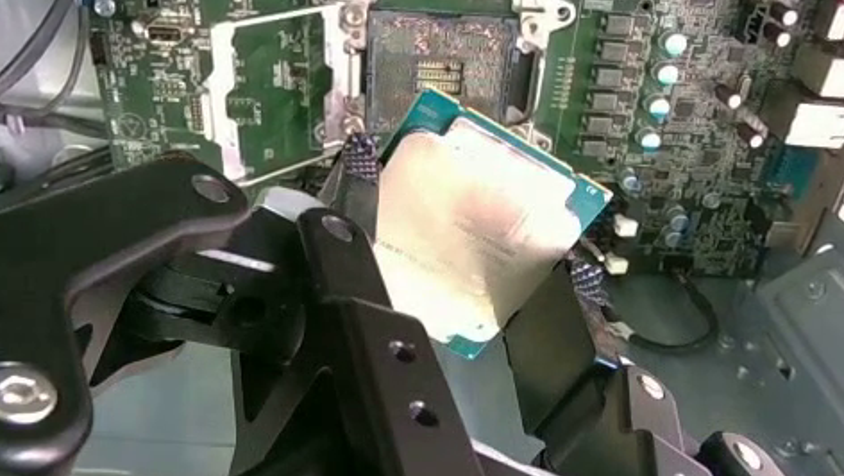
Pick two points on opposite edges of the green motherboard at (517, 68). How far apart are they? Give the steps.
Physical span ≈ 28.5 cm
Opposite edges: (97, 68), (789, 68)
Apparent span = 789 − 97 = 692 px
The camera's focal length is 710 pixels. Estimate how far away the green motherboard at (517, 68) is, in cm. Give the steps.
Depth = focal length × physical span ÷ apparent span = 710 × 28.5 ÷ 692 = 29.2 cm
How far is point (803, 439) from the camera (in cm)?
24.8
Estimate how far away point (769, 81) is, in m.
0.29
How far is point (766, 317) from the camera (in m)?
0.29
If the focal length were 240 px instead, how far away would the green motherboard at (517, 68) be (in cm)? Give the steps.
Depth = focal length × physical span ÷ apparent span = 240 × 28.5 ÷ 692 = 9.9 cm
